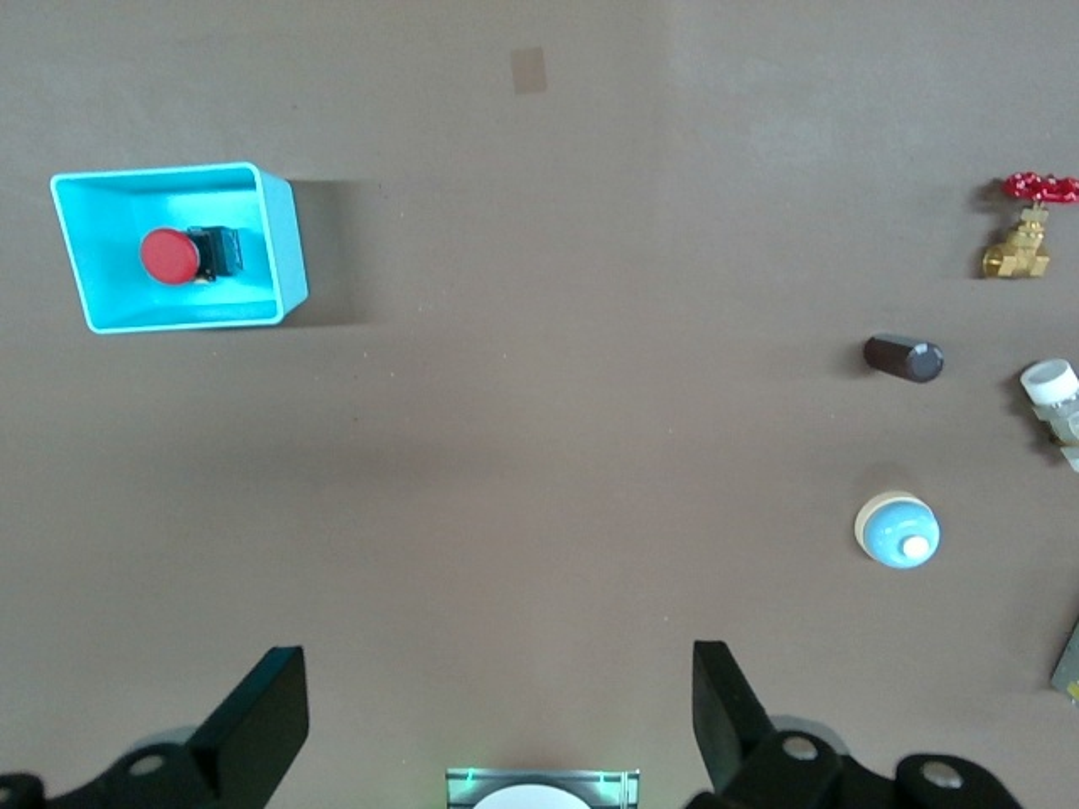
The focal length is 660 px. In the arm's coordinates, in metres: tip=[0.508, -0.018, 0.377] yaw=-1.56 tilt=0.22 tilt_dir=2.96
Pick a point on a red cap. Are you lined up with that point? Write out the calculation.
Red cap: pixel (171, 253)
Where the gripper would land: (551, 347)
Offset right in the image ≈ -0.255 m
Offset up in the image ≈ 0.085 m
Image right, in the arm's axes = (cos(yaw), sin(yaw)) = (cos(-1.56), sin(-1.56)) = (0.011, -1.000)
Image up, in the arm's axes = (-sin(yaw), cos(yaw)) = (1.000, 0.011)
Move = offset right · image right + offset up · image up = -0.255 · (0.011, -1.000) + 0.085 · (1.000, 0.011) = (0.082, 0.256) m
Goal = tip + move = (0.508, -0.018) + (0.082, 0.256) = (0.590, 0.238) m
Length of the move = √(0.082² + 0.256²) = 0.269 m
Lined up (within 0.02 m)? 0.269 ≥ 0.02, so no
